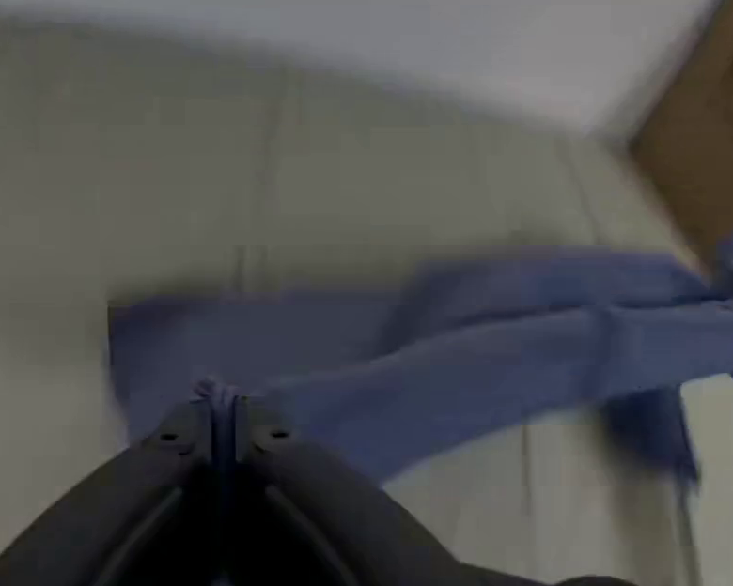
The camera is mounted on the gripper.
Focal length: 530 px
What is the depth value of the spot at pixel (130, 343), in cm?
Answer:
33.3 cm.
i need the depth for the spot at pixel (520, 471)
In cm, please.
Answer:
41.6 cm.
Along the viewing direction, how far away is the spot at pixel (345, 101), in cm?
Answer:
64.9 cm.
Does the spot at pixel (513, 82) fall at a range of less than 150 cm from the camera? (yes/no)
Answer:
Yes.
How far away does the spot at pixel (295, 152) sit from the point where this was shot, in cm?
Answer:
54.0 cm.
